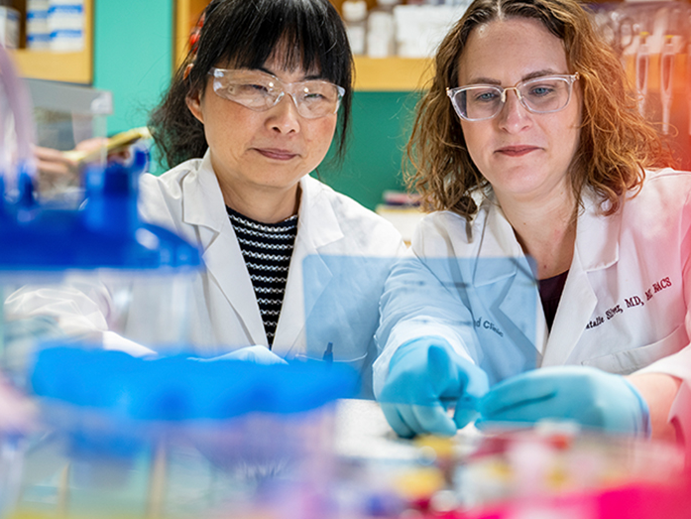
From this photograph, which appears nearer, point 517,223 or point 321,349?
point 321,349

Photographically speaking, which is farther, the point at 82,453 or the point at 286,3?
the point at 286,3

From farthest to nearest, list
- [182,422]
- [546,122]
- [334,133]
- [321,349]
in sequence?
[334,133] > [546,122] > [321,349] > [182,422]

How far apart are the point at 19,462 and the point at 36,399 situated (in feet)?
0.13

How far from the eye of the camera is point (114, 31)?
268cm

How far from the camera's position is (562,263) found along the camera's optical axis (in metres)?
1.11

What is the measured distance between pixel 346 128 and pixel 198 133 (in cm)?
34

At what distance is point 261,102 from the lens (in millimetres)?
1189

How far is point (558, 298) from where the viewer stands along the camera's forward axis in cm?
102

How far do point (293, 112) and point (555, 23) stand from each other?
1.54 feet

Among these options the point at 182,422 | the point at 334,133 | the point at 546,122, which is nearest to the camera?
the point at 182,422

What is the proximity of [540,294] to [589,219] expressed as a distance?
7.1 inches

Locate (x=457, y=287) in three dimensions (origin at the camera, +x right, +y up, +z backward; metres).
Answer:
(0.18, -0.04, -1.08)

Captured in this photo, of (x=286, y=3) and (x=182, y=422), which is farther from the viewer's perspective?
(x=286, y=3)

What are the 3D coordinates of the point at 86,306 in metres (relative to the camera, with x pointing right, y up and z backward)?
(-0.17, -0.03, -0.45)

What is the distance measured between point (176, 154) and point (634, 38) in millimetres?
1369

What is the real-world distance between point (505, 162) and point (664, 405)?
62cm

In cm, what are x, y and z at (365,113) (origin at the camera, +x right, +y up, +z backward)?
(8, 62, -287)

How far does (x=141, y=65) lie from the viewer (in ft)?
8.77

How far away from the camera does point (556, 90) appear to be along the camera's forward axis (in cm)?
111

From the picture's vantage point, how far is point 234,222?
1.31 m

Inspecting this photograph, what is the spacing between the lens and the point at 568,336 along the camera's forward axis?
0.96 m

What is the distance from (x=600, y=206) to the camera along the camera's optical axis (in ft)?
3.75
